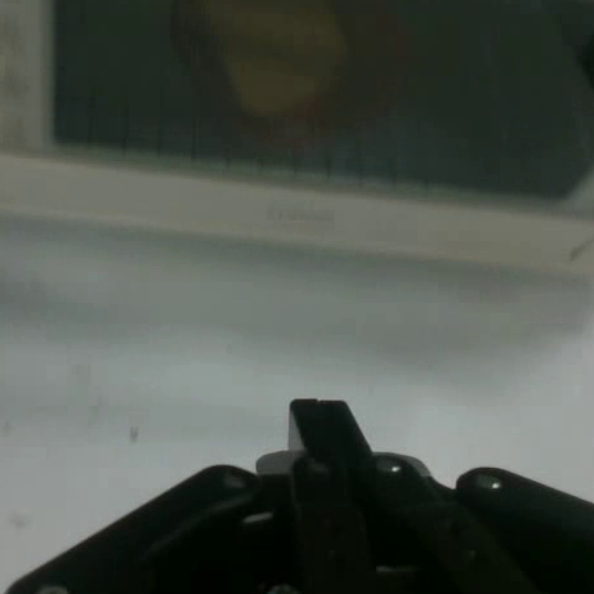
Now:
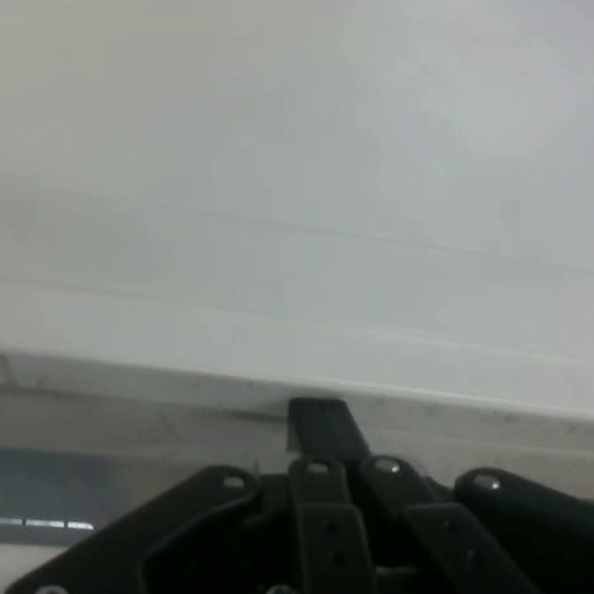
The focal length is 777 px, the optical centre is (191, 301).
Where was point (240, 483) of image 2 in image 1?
moved
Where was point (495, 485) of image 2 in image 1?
moved
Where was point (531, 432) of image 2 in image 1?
out of view
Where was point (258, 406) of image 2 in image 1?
out of view
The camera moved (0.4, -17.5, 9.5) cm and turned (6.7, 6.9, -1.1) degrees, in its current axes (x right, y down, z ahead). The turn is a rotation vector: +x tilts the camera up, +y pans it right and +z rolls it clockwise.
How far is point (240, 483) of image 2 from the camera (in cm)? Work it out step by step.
In image 1: it moved, so can't triangulate
Estimated depth ≈ 13.2 cm
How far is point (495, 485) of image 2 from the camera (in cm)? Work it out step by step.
In image 1: it moved, so can't triangulate
Estimated depth ≈ 13.6 cm
